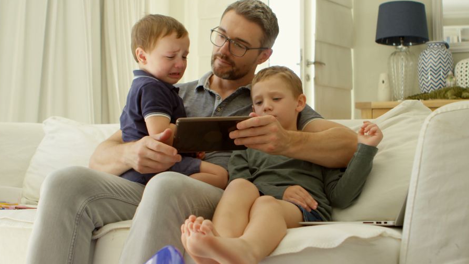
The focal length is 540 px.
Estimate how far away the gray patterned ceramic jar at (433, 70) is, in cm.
371.7
